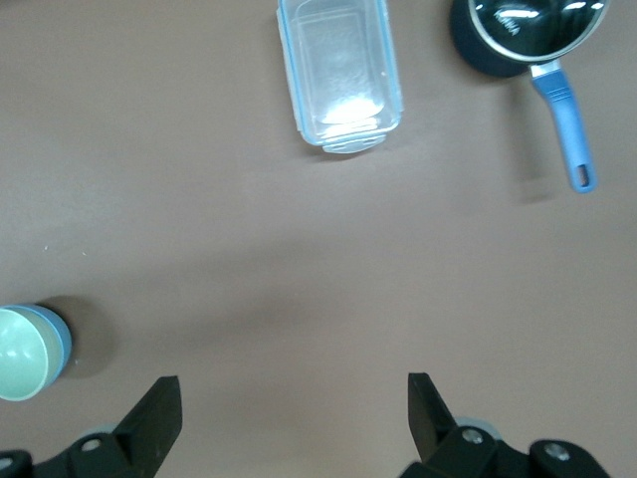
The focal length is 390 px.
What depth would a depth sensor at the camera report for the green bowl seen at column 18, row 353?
Somewhere near 56.6 centimetres.
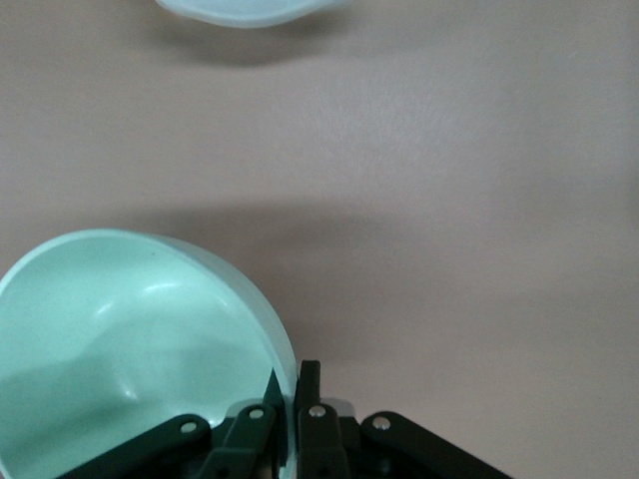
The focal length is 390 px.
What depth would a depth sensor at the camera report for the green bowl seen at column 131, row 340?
Somewhere near 19.4 centimetres.
